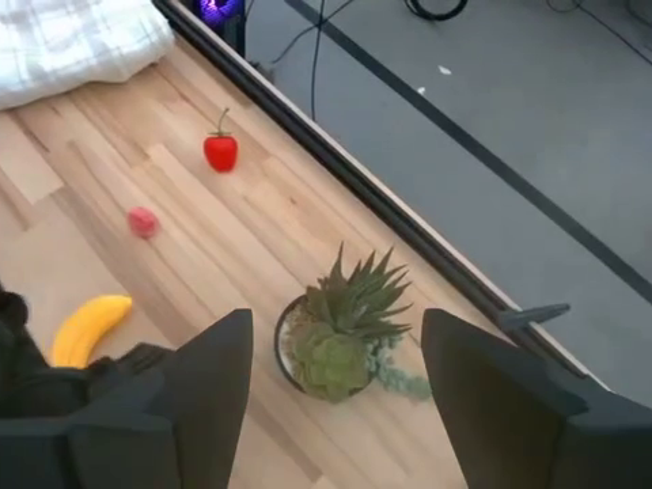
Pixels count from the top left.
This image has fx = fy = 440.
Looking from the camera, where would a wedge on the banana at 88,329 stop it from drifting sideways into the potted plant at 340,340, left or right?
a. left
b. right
b
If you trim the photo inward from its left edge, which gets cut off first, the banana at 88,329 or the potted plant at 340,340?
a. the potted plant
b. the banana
b
